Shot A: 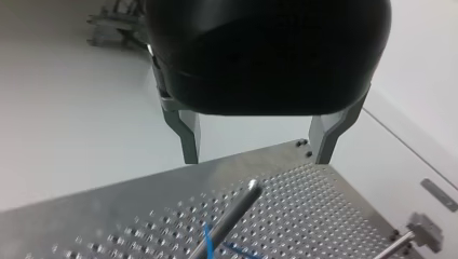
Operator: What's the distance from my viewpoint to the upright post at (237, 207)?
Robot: Somewhere near 220 mm.
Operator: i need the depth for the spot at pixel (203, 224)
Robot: Somewhere near 382 mm.
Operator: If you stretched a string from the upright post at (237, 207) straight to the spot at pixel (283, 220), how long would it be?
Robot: About 265 mm apart.
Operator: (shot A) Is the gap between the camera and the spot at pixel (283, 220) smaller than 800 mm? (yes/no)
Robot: Yes
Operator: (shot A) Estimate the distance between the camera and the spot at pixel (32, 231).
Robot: Estimated at 277 mm.
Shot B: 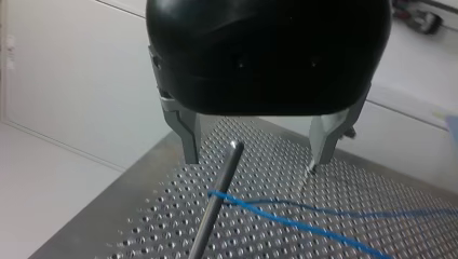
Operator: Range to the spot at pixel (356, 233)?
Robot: It's 465 mm away.
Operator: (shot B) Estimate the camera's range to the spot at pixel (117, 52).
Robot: It's roughly 1241 mm from the lens.
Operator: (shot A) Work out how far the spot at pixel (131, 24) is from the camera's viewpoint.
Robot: 1936 mm or so.
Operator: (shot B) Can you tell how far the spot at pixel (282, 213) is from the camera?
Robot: The depth is 454 mm.
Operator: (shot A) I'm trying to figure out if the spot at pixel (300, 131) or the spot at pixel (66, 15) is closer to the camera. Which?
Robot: That would be the spot at pixel (300, 131).
